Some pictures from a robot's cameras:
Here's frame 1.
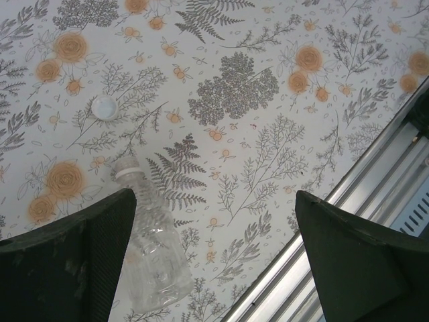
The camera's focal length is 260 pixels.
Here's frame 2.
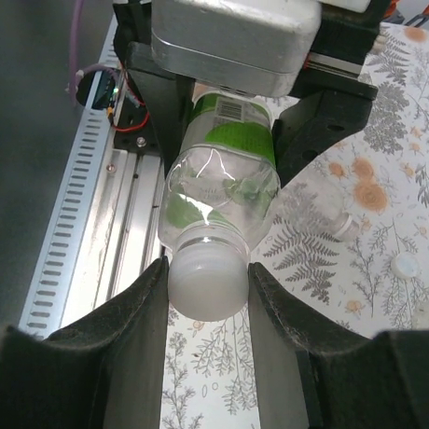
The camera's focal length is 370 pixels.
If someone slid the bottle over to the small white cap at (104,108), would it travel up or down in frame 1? up
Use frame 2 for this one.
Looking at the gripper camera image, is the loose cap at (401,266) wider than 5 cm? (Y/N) N
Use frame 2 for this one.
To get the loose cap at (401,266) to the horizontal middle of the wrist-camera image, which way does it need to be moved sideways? left
